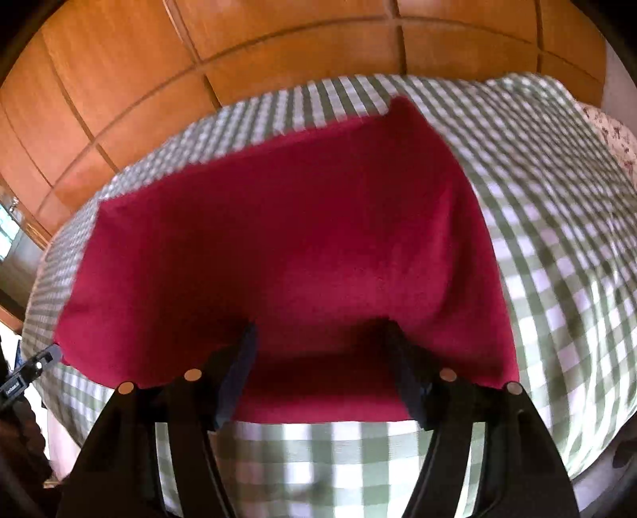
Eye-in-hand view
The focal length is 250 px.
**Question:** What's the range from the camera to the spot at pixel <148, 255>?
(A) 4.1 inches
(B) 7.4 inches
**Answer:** (B) 7.4 inches

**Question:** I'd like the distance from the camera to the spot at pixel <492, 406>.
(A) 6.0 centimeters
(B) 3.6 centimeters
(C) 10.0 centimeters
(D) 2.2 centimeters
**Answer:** (A) 6.0 centimeters

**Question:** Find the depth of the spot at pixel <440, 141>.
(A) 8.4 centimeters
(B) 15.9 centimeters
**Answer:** (B) 15.9 centimeters

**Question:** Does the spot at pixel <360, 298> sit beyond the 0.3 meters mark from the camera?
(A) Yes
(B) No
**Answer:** (B) No

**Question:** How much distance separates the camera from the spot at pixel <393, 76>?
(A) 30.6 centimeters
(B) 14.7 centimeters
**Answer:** (A) 30.6 centimeters

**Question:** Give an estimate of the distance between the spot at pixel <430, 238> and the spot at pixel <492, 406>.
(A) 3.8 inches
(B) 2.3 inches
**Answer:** (A) 3.8 inches

